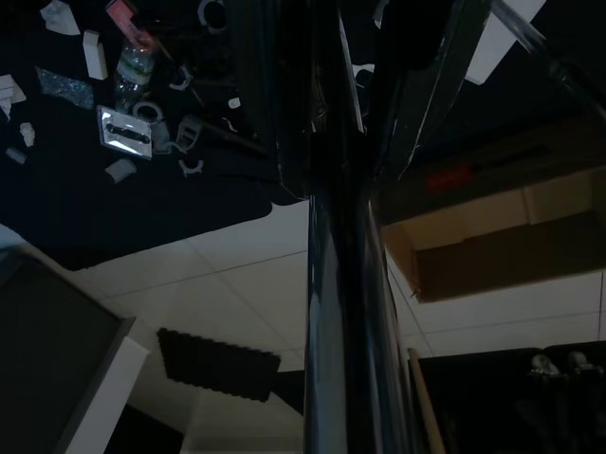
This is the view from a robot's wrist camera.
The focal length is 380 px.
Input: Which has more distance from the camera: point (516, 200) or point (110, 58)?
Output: point (516, 200)
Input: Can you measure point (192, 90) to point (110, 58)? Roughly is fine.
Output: 7 inches
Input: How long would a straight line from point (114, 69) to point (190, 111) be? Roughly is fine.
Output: 7 inches
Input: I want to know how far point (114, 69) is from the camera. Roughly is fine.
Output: 31 inches
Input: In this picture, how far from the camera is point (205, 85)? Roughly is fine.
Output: 31 inches
